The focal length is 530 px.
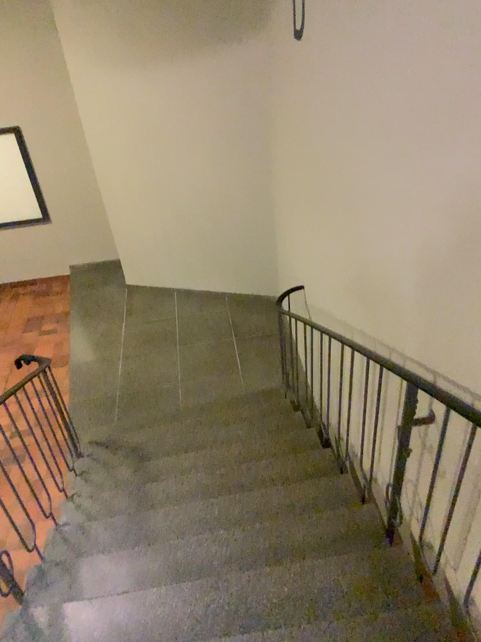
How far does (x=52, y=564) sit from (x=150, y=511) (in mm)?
558

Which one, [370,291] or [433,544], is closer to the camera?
[433,544]

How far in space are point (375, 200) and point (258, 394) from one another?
2.65m

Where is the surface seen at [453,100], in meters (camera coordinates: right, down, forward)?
(0.59, -0.59, 1.46)

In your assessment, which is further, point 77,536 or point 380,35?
point 77,536

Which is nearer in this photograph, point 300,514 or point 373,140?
point 373,140

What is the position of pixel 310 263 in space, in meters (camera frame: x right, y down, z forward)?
(0.50, -0.36, 3.75)

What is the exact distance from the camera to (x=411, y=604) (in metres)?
1.88

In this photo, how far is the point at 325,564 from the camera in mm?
2172

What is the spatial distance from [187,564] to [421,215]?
67.0 inches

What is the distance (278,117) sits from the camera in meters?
4.12

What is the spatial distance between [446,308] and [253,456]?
1.95 m

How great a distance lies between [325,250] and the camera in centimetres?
328

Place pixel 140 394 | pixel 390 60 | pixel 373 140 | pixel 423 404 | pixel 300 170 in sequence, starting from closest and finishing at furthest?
pixel 390 60, pixel 423 404, pixel 373 140, pixel 300 170, pixel 140 394

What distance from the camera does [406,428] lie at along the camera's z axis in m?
2.11

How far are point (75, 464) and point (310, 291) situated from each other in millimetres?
2045

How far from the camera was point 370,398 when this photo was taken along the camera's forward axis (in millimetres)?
2529

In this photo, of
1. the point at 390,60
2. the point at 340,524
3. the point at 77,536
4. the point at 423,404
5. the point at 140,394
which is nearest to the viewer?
the point at 390,60

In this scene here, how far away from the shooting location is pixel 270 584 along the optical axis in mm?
2100

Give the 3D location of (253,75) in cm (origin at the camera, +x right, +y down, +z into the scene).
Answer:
(12, -204, 455)

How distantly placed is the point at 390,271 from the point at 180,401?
2.86m

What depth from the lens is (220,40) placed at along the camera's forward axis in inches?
175

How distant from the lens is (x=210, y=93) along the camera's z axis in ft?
16.1
